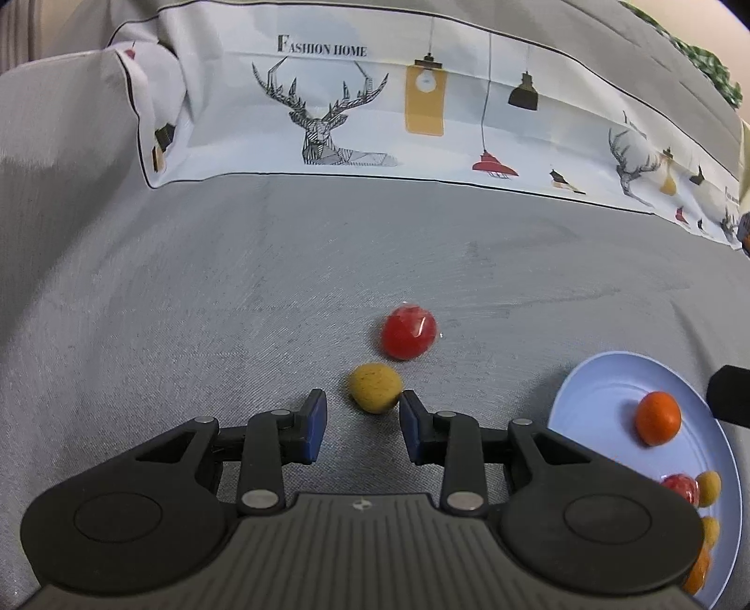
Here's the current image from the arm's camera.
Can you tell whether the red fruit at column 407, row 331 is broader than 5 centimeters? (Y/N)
N.
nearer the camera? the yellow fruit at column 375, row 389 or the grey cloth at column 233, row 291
The yellow fruit.
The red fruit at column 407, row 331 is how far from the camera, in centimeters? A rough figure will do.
About 20 centimeters from the camera.
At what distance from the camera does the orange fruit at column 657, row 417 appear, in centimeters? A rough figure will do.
16 centimeters.
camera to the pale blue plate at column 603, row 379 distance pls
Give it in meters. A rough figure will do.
0.19 meters or so.
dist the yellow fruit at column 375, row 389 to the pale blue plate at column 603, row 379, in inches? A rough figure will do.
6 inches or so.
